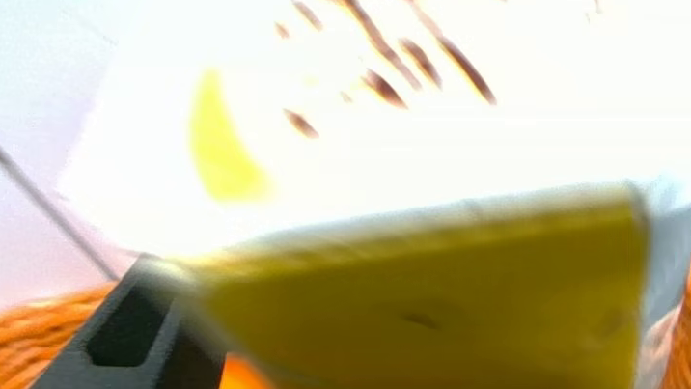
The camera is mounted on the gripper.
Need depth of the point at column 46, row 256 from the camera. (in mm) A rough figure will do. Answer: 259 mm
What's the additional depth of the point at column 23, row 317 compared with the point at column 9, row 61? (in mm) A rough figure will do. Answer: 68 mm
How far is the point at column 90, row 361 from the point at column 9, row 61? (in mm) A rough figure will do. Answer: 146 mm
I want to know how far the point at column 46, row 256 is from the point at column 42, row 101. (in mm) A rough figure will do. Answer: 75 mm
